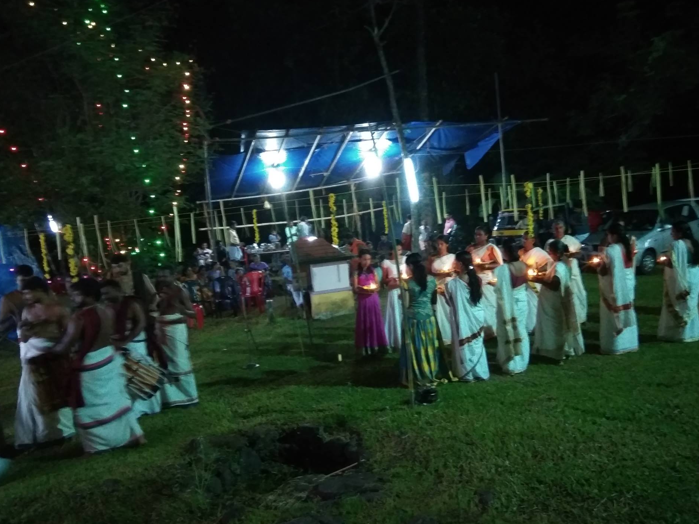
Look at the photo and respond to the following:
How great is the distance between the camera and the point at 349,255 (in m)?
14.1

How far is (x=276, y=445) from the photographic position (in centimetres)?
693

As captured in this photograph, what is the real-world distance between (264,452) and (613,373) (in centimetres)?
399

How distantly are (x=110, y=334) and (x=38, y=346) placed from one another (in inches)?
42.8

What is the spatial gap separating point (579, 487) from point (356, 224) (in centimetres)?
1291

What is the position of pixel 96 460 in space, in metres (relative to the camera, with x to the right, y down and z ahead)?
(-2.44, 1.91, 6.70)

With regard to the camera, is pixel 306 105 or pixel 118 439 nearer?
pixel 118 439

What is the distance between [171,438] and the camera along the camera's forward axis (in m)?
7.20

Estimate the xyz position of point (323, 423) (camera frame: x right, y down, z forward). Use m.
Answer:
(-0.26, 1.66, 7.12)

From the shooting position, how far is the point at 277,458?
6.93 metres

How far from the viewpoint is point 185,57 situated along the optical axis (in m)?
15.7

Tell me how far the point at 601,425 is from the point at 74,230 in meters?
11.5

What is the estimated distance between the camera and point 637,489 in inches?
189

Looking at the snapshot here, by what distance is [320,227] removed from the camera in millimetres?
17889

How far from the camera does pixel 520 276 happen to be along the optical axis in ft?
28.3

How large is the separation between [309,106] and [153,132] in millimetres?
9551

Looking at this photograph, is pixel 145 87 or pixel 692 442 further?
pixel 145 87

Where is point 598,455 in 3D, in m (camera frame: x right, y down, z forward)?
(1.98, 1.54, 5.44)

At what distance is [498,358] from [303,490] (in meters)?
3.63

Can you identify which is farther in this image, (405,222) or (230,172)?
(405,222)

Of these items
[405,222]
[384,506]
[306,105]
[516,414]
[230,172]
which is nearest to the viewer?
[384,506]

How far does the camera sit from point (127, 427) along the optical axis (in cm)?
698

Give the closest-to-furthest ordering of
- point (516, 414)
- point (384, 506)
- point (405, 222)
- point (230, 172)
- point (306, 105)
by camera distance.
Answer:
point (384, 506)
point (516, 414)
point (230, 172)
point (405, 222)
point (306, 105)
